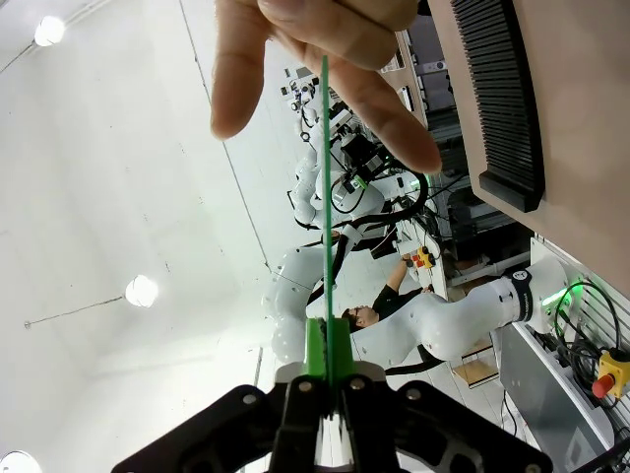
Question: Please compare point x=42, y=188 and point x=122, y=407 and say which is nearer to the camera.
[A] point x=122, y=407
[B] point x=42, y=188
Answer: A

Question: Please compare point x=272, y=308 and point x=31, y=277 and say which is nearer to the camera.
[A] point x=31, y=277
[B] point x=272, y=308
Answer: B

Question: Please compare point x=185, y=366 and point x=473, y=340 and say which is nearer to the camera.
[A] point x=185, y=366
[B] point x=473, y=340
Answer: B

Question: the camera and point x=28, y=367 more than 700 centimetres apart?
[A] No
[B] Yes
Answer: A

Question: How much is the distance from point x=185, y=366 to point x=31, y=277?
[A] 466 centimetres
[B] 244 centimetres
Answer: B

